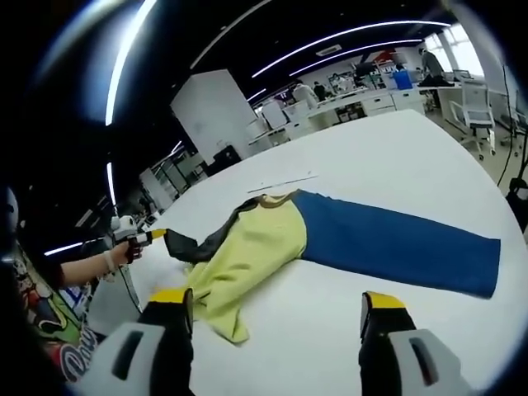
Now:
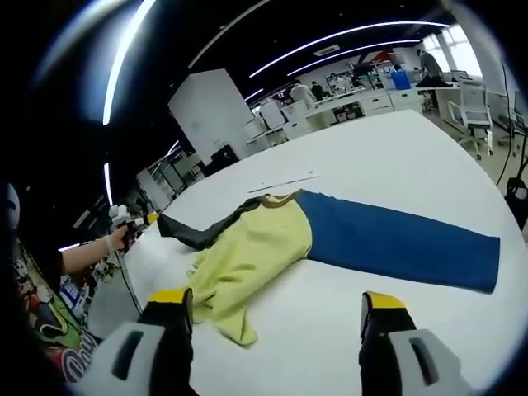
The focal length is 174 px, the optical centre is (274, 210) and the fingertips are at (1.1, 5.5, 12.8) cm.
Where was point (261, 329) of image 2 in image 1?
[253, 328]
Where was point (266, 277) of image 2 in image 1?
[260, 276]
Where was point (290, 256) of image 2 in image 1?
[284, 256]
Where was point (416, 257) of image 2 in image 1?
[411, 259]
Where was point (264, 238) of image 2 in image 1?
[260, 238]
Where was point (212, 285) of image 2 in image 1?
[208, 284]
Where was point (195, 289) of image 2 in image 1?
[193, 288]
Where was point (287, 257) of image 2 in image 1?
[281, 257]
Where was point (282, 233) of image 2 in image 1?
[278, 234]
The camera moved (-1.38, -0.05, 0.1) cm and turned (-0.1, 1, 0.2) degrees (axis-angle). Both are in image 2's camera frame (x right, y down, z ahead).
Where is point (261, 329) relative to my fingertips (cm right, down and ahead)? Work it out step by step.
Match in image 1: (253, 328)
Lens distortion: too large to triangulate
Estimated depth: about 19.6 cm
Right of the camera: about -1.8 cm
Down from the camera: about 16.3 cm
Offset = (right, down, depth) - fingertips = (-1.8, 16.3, 19.6) - (1.1, 5.5, 12.8) = (-2.9, 10.8, 6.8) cm
Would closing now pinch that exact spot? no
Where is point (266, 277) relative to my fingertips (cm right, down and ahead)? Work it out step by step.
Match in image 1: (260, 276)
Lens distortion: small
Without the rotation = (260, 276) rotated by (0.1, -1, -0.2) degrees = (257, 276)
Parallax in x = 257 - 266 = -9 px, too small to triangulate
Estimated depth: about 25.4 cm
Right of the camera: about -1.2 cm
Down from the camera: about 10.4 cm
Offset = (right, down, depth) - fingertips = (-1.2, 10.4, 25.4) - (1.1, 5.5, 12.8) = (-2.3, 4.9, 12.6) cm
Would closing now pinch that exact spot? no
